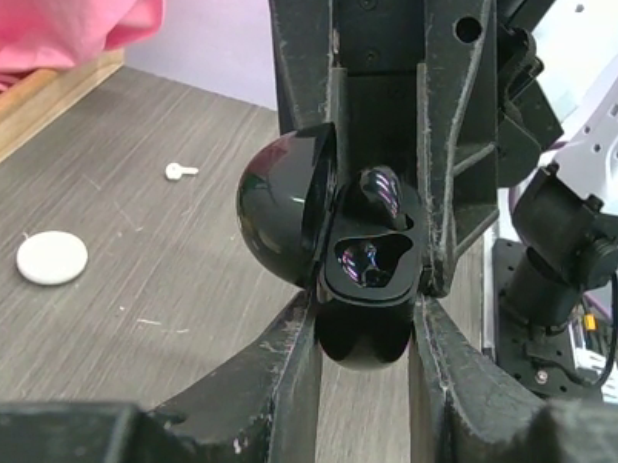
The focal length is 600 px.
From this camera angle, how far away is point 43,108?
24.90 inches

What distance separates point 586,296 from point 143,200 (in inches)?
17.40

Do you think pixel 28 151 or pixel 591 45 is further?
pixel 28 151

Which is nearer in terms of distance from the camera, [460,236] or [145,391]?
[460,236]

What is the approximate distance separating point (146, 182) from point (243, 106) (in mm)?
202

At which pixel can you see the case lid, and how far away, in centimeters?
[279, 216], 11.1 centimeters

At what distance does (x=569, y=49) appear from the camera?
30.8cm

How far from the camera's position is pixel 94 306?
1.552 ft

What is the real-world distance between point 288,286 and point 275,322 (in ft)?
1.334

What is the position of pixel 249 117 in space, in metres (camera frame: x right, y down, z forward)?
(-0.070, -0.138, 0.740)

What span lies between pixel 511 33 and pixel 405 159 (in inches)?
5.03

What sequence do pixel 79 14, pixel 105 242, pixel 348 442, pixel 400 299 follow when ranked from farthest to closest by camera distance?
pixel 79 14 > pixel 105 242 > pixel 348 442 > pixel 400 299

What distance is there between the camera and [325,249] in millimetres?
118

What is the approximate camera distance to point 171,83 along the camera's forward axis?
2.524 feet

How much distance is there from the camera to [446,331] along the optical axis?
0.368ft

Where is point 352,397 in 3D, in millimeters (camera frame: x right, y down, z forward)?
(33, 124, 447)

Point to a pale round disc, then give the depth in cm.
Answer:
(53, 259), 48.6 cm

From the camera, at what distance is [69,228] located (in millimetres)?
534

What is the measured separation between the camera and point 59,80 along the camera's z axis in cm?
64.6
